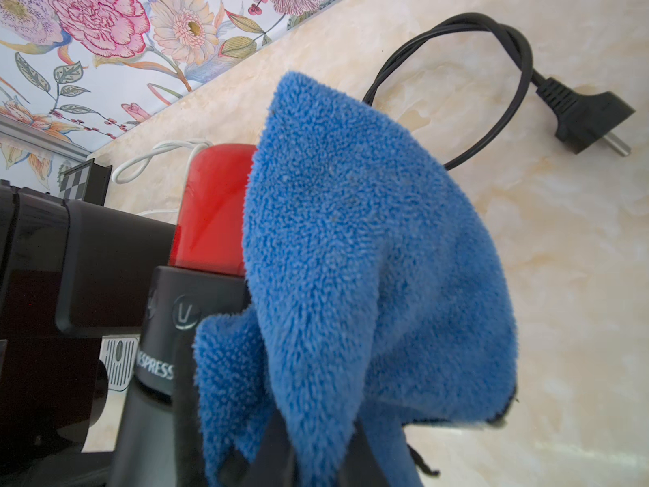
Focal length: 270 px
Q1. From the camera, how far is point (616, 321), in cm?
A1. About 19.8 centimetres.

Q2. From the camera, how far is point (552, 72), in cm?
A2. About 24.0 centimetres.

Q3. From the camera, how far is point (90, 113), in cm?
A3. About 58.5 centimetres.

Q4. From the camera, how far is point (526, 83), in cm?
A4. About 21.8 centimetres.

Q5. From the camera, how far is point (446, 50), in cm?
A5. About 28.6 centimetres.

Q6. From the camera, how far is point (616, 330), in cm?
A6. About 19.7 centimetres.

